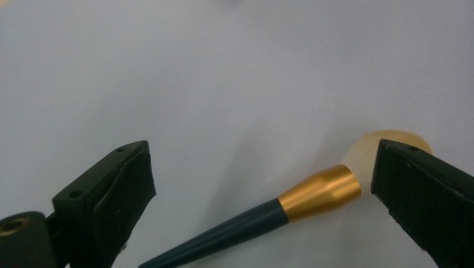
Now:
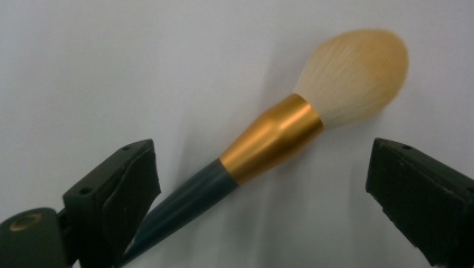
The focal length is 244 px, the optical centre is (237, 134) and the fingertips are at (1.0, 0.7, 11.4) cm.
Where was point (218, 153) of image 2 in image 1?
[277, 194]
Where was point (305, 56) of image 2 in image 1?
[352, 138]
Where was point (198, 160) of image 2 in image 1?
[256, 196]
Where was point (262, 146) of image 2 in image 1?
[313, 196]
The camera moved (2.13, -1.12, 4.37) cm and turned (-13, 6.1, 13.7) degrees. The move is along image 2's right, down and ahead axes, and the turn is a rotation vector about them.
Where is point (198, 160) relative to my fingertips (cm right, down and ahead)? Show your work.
In image 1: (256, 196)
Lens distortion: small
Without the rotation = (256, 196) rotated by (13, -6.1, -13.7) degrees = (237, 137)
Parallax in x = 237 - 198 = 39 px
Pixels from centre = 237 - 237 = 0 px
Depth = (focal length * move right - pixels from centre * move ahead) / parallax = (244 * 2.13 - 0 * 4.37) / 39 = (519.72 - 0) / 39 = 519.72 / 39 = 13.3 cm
Right of the camera = (x - centre x) * depth / focal length = (198 - 237) * 13.3 / 244 = -2.1 cm
Down from the camera = (y - centre y) * depth / focal length = (160 - 134) * 13.3 / 244 = 1.4 cm
From the fingertips = (right, down, depth) - fingertips = (-2.1, 1.4, 13.3) - (1.0, 0.7, 11.4) = (-3.1, 0.7, 1.9) cm
Between the fingers? no
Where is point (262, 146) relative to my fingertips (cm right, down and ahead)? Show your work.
In image 1: (313, 196)
Lens distortion: small
Without the rotation = (313, 196) rotated by (13, -6.1, -13.7) degrees = (289, 123)
Parallax in x = 289 - 262 = 27 px
Pixels from centre = 289 - 237 = 52 px
Depth = (focal length * move right - pixels from centre * move ahead) / parallax = (244 * 2.13 - 52 * 4.37) / 27 = (519.72 - 227.24) / 27 = 292.48 / 27 = 10.8 cm
Right of the camera = (x - centre x) * depth / focal length = (262 - 237) * 10.8 / 244 = 1.1 cm
Down from the camera = (y - centre y) * depth / focal length = (146 - 134) * 10.8 / 244 = 0.5 cm
From the fingertips = (right, down, depth) - fingertips = (1.1, 0.5, 10.8) - (1.0, 0.7, 11.4) = (0.1, -0.2, -0.6) cm
Between the fingers? yes
